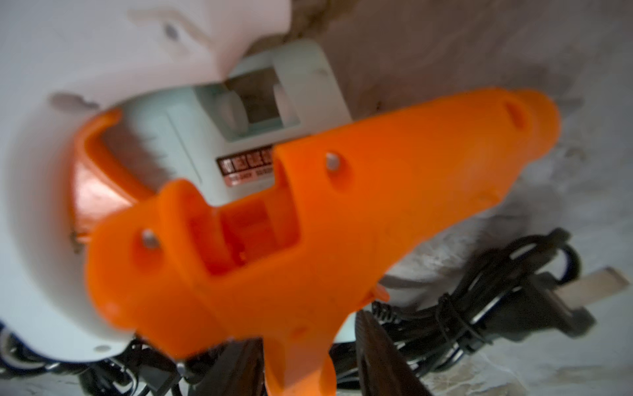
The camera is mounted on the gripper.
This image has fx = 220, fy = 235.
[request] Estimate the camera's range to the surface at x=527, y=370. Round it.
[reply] About 15 centimetres from the camera.
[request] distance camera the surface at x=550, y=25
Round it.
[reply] Looks like 6 centimetres.
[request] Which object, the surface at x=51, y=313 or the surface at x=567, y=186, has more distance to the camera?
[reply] The surface at x=567, y=186 is further away.
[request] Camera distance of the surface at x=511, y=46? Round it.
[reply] Maybe 6 centimetres.
